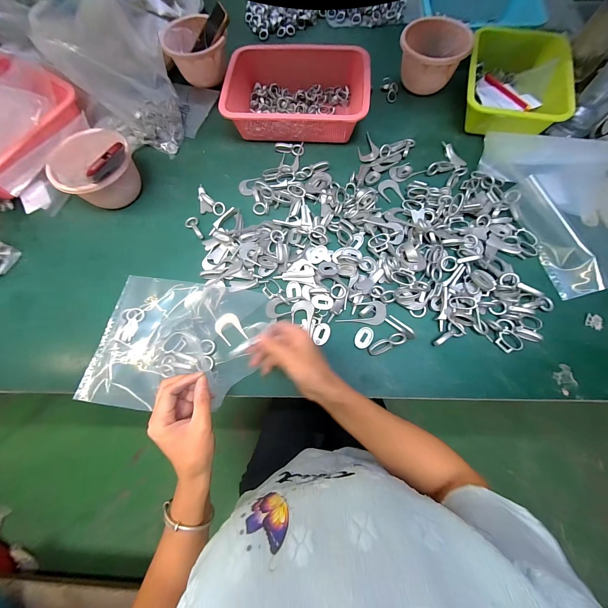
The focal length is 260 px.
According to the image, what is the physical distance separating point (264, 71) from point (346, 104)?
8.35 inches

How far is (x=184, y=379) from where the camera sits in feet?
0.966

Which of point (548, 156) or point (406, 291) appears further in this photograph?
point (548, 156)

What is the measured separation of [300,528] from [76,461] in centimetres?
141.3

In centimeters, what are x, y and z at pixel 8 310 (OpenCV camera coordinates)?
(-54.1, 1.2, 47.2)

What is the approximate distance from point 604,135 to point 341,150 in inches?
20.76

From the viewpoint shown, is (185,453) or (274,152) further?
(274,152)

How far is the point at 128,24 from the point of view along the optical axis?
56.0cm

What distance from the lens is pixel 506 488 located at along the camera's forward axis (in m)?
1.021

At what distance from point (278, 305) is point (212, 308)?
11.4 centimetres

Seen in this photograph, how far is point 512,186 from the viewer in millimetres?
500

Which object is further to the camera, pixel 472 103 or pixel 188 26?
pixel 188 26

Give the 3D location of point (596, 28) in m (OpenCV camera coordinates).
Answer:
(0.641, -0.603, 0.564)

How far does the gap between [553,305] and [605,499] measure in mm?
1302

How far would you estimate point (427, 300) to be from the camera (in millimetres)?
442

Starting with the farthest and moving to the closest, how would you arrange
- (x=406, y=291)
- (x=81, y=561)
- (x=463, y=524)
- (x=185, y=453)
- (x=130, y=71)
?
(x=81, y=561) → (x=130, y=71) → (x=406, y=291) → (x=185, y=453) → (x=463, y=524)

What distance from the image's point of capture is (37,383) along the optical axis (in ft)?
1.419

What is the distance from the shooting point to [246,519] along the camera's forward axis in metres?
0.220

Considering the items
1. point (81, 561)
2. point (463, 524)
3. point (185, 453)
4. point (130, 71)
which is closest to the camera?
point (463, 524)

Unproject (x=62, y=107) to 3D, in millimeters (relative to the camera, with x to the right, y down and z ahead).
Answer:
(-511, -416, 545)

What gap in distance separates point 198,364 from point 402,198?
1.631 ft

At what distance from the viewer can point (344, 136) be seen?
564mm

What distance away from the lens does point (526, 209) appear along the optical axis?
19.44 inches
